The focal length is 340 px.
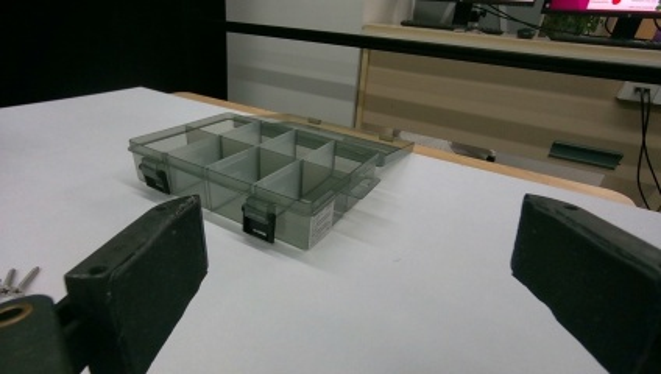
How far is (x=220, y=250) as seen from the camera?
23.8cm

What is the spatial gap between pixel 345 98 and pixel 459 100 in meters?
0.458

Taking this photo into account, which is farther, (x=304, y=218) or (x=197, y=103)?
(x=197, y=103)

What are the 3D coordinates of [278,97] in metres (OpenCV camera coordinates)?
(-0.237, -0.410, 1.556)

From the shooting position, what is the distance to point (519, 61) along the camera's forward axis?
95.2 centimetres

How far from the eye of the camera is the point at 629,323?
2.42 inches

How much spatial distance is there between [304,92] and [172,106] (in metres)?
1.004

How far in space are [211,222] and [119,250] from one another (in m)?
0.214

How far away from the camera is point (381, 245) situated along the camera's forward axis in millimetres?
257

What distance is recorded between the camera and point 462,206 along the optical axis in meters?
0.322

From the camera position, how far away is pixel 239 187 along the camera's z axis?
0.810 ft

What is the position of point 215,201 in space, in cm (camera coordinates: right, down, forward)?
(-9.1, 1.2, 27.0)

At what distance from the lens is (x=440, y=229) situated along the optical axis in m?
0.282

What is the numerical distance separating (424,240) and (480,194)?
0.391 ft

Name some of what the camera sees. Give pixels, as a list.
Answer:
- screws (10, 278)
- box (258, 173)

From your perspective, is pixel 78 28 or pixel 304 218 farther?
pixel 78 28

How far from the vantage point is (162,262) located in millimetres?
69
